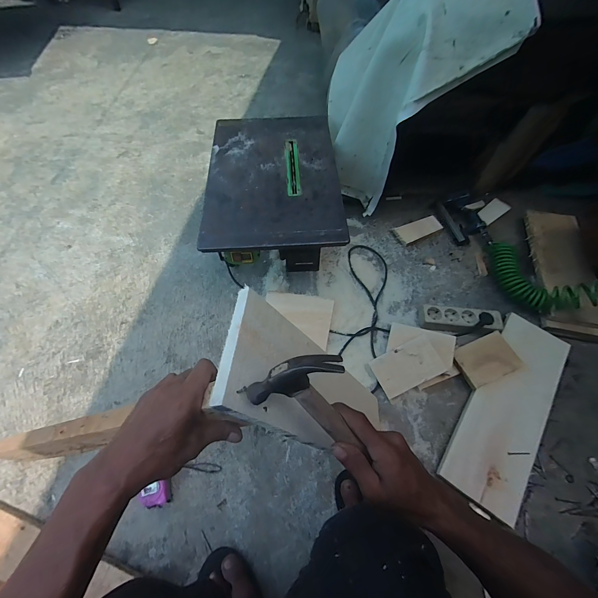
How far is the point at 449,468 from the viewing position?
57.6cm

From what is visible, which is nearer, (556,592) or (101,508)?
(101,508)

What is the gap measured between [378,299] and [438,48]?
55.0cm

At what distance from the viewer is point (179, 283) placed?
2.769 ft

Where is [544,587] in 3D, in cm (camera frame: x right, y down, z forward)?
(24.6, 28.9, 28.5)

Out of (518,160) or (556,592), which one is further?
(518,160)

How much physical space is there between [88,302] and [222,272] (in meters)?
0.384

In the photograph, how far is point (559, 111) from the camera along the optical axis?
73.3cm

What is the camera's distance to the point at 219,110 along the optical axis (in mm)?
1279

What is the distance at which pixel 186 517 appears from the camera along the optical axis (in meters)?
0.566

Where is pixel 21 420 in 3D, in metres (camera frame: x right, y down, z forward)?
(-0.648, 0.283, 0.664)

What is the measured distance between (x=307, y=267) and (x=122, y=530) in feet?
2.368

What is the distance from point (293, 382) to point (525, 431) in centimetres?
61.3

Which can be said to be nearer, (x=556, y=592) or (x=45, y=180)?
(x=556, y=592)

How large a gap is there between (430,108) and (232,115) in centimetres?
85.9

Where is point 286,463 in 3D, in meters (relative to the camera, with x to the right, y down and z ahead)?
(-0.028, 0.356, 0.615)

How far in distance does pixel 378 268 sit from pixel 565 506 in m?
0.645

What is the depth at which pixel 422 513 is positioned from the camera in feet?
0.966

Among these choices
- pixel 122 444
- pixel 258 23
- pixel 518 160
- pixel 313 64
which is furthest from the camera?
pixel 258 23

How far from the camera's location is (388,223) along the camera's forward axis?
37.50 inches

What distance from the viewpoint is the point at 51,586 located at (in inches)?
8.17

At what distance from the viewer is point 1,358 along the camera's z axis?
729 mm

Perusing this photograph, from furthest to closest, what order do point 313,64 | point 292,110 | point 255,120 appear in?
point 313,64 > point 292,110 > point 255,120
